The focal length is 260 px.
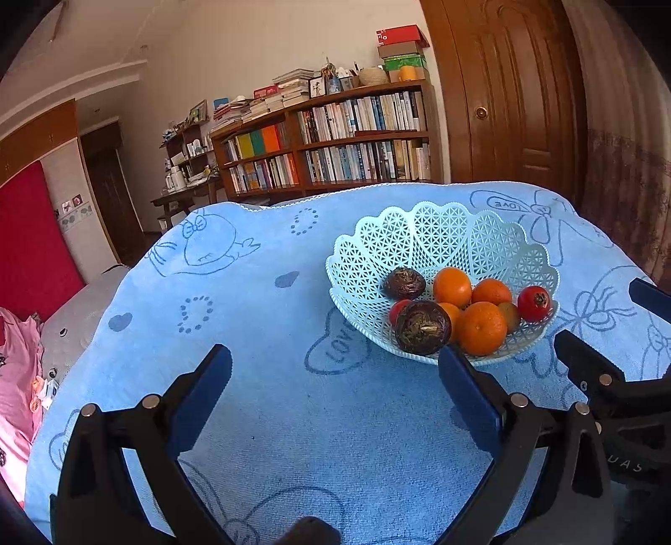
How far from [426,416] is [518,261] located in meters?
0.18

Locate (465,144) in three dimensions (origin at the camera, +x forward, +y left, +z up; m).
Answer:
(1.133, -0.719, 0.712)

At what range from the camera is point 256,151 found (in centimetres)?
166.7

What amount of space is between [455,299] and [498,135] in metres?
1.34

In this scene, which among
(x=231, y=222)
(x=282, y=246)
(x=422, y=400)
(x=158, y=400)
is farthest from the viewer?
(x=231, y=222)

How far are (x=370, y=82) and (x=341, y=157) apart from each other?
0.49m

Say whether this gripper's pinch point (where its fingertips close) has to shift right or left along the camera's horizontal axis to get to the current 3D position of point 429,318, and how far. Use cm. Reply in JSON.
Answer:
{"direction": "right", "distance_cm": 6.6}

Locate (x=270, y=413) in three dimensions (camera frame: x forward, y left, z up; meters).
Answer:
(0.175, 0.048, -0.107)

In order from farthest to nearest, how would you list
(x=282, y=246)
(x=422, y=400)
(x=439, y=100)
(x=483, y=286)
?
(x=439, y=100) > (x=282, y=246) > (x=483, y=286) > (x=422, y=400)

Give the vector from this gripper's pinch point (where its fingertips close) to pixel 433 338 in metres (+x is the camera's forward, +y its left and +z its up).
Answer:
(0.029, -0.067, -0.008)

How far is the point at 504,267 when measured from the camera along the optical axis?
0.23 m

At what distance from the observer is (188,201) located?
8.725ft

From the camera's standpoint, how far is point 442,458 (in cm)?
12.4

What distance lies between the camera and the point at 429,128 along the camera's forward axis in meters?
1.05

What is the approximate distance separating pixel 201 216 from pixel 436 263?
1.193 ft

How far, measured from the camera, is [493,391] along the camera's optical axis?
0.226 feet

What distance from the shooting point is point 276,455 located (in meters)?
0.14

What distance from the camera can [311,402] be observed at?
0.18 metres

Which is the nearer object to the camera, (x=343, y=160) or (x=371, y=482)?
(x=371, y=482)

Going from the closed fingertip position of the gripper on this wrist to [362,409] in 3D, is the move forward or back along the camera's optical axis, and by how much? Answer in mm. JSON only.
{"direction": "forward", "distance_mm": 38}

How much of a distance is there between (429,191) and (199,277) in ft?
1.41

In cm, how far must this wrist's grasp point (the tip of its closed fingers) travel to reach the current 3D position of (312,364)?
9.0

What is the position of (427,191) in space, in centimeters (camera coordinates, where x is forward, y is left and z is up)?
(45.5, -18.2, 16.1)

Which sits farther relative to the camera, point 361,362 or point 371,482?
point 361,362

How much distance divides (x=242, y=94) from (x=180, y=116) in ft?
3.50

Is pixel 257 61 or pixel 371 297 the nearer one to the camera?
pixel 371 297

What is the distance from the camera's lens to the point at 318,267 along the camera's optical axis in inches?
13.02
